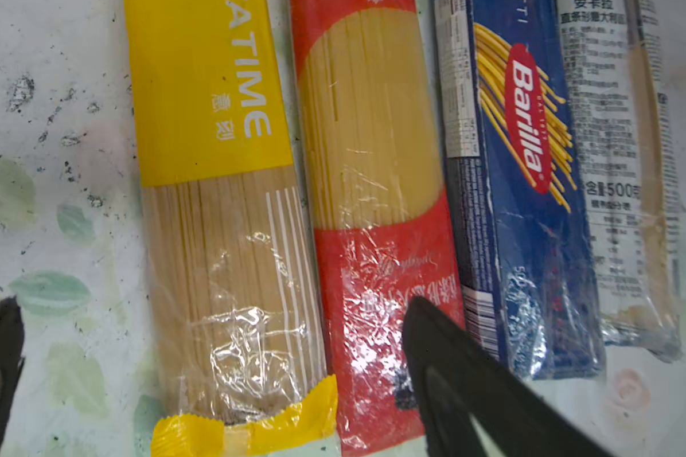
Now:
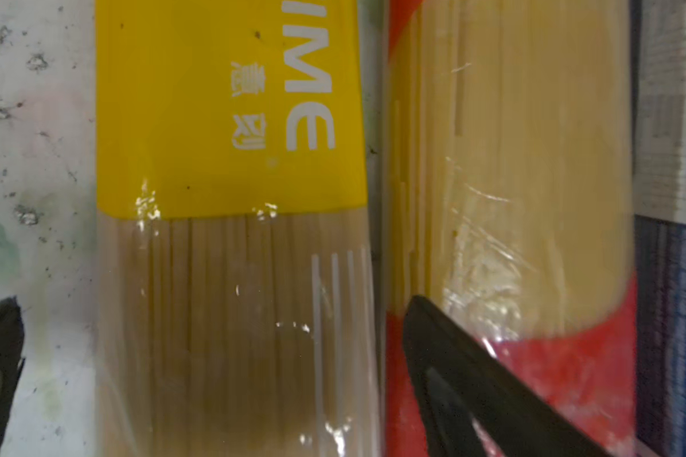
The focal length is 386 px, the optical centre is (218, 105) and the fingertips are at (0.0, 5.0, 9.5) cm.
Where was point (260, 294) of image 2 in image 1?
[240, 217]
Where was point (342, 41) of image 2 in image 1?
[269, 77]
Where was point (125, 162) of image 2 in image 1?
[159, 154]
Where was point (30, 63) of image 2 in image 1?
[89, 109]
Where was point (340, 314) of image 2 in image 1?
[285, 223]
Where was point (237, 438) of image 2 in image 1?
[237, 298]
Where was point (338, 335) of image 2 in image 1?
[285, 234]
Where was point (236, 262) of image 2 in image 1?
[225, 201]
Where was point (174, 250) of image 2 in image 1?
[191, 198]
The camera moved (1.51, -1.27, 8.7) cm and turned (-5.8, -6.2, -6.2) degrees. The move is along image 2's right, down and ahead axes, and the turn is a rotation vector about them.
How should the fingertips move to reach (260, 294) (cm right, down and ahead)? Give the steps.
Same point in image 1: (240, 217)
Lens distortion: small
Without the rotation = (240, 217) rotated by (5.8, 6.2, 6.2) degrees = (271, 181)
Shift in y = 181 - 294 = -113 px
Pixels from centre = 181 - 105 = 76 px
Depth = (focal length * move down - pixels from centre * move ahead) / shift = (386 * (-1.27) - 76 * 8.7) / (-113) = (-490.22 - 661.2) / (-113) = -1151.42 / (-113) = 10.2 cm
Right of the camera ~ 1.1 cm
Down from the camera ~ 4.7 cm
Offset = (right, down, depth) - fingertips = (1.1, 4.7, 10.2) - (0.0, 5.0, 9.5) = (1.1, -0.3, 0.7) cm
Between the fingers? maybe
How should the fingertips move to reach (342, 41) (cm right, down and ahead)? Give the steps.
Same point in image 1: (269, 77)
Lens distortion: small
Without the rotation = (269, 77) rotated by (5.8, 6.2, 6.2) degrees = (318, 45)
Shift in x = 318 - 342 = -24 px
Pixels from centre = 318 - 218 = 100 px
Depth = (focal length * move right - pixels from centre * move ahead) / shift = (386 * 1.51 - 100 * 8.7) / (-24) = (582.86 - 870) / (-24) = -287.14 / (-24) = 12.0 cm
Right of the camera ~ 3.9 cm
Down from the camera ~ -1.8 cm
Offset = (right, down, depth) - fingertips = (3.9, -1.8, 12.0) - (0.0, 5.0, 9.5) = (3.9, -6.8, 2.5) cm
Between the fingers? no
